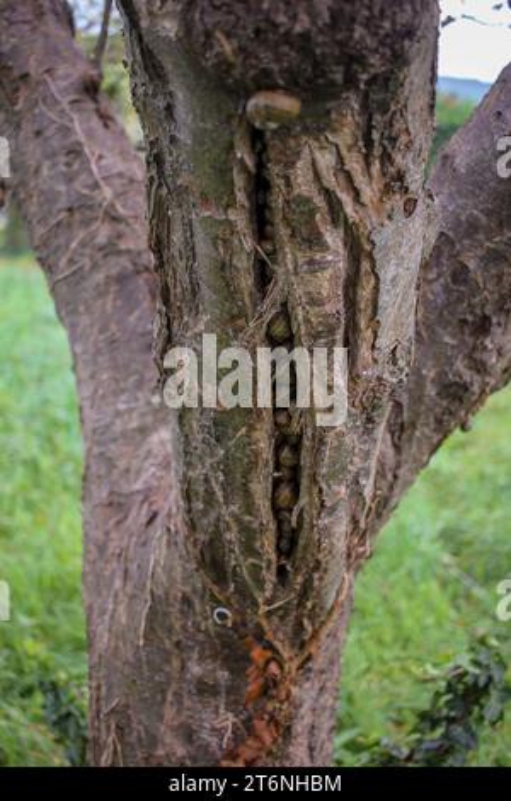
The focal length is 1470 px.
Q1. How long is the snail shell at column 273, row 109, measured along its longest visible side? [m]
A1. 0.03

